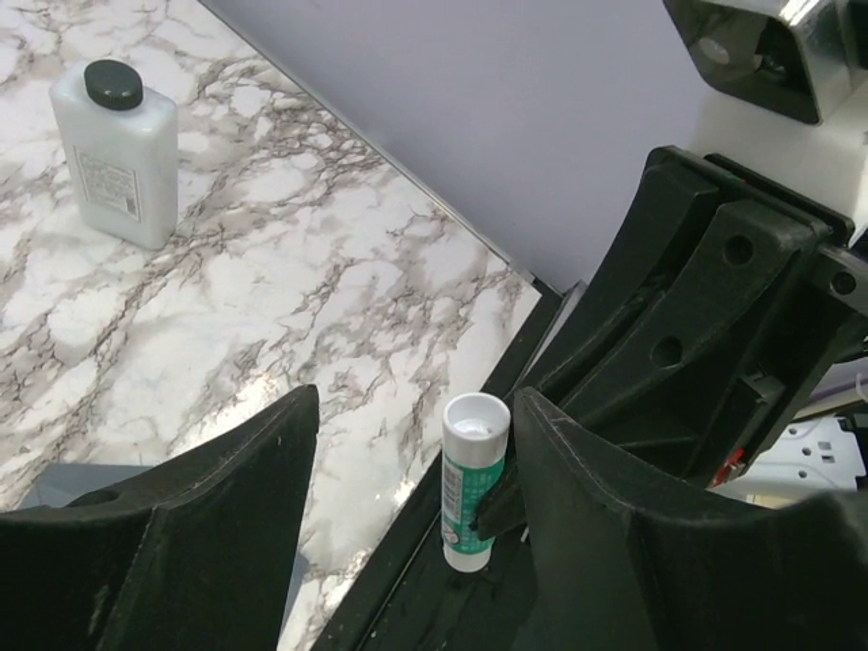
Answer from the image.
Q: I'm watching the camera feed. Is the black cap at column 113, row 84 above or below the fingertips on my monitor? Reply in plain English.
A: In the camera image, the black cap at column 113, row 84 is above the fingertips.
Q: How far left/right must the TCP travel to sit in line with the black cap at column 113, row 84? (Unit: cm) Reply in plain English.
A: Compared with the fingertips, the black cap at column 113, row 84 sits off to the side by 22.2 cm to the left.
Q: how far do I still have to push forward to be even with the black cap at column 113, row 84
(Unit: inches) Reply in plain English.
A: The approach-axis offset between the TCP and the black cap at column 113, row 84 is 11.4 in.
